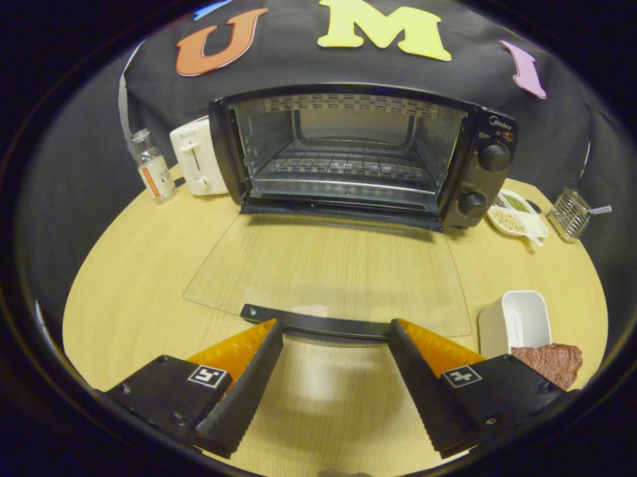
**Compared with the toaster oven at (365, 152), is the surface at (244, 173) farther from the camera?
A. No B. Yes**
A

**The dark door handle at (316, 322) is how far from the camera?
A. 16.6 centimetres B. 35.2 centimetres**
A

**Distance from the dark door handle at (316, 322) to the white toaster at (196, 157)?
A. 32.1 centimetres B. 48.9 centimetres**
A

**Please report the distance between the lens and the small white dish at (514, 216).
A. 13.7 centimetres B. 25.5 centimetres C. 47.5 centimetres**
B

**How far does the camera sit from the surface at (219, 345)?
A. 10.0 centimetres B. 14.3 centimetres C. 7.0 centimetres D. 4.9 centimetres**
A

**Tell me the distance from the camera to the white toaster at (196, 157).
A. 14.8 centimetres B. 27.7 centimetres**
B

**Give me the depth of the surface at (204, 186).
A. 31.8 centimetres B. 54.2 centimetres**
A

**Between the toaster oven at (365, 152) and the small white dish at (514, 216), what's the distance?
A. 56.9 centimetres B. 31.1 centimetres**
B

